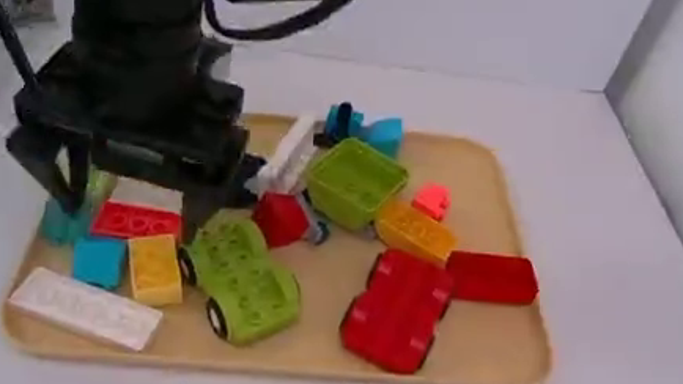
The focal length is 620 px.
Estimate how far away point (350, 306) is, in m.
0.42
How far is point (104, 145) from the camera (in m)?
0.31
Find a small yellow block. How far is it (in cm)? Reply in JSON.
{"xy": [156, 280], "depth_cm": 42.1}
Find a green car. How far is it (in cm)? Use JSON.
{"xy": [254, 293], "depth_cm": 42.2}
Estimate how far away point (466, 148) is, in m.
0.60
